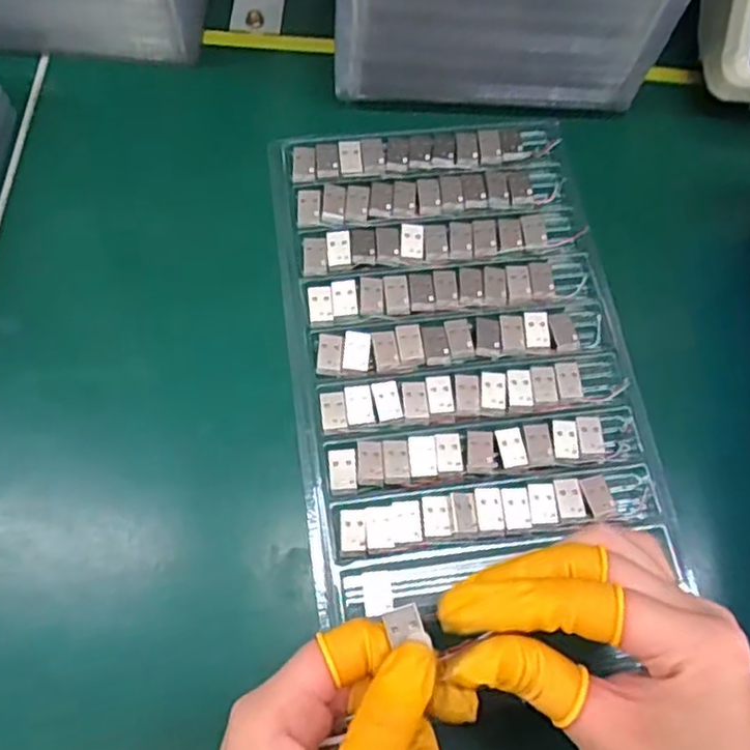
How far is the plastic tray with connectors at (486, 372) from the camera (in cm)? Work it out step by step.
Edges: (380, 134), (428, 607)
Physical size ~ 23.5 cm
Size in the image = sqrt((428 - 380)**2 + (607 - 134)**2) = 475 px
Focal length ~ 710 px
Distance from the camera = focal length * physical size / size in the image = 710 * 23.5 / 475 = 35.1 cm
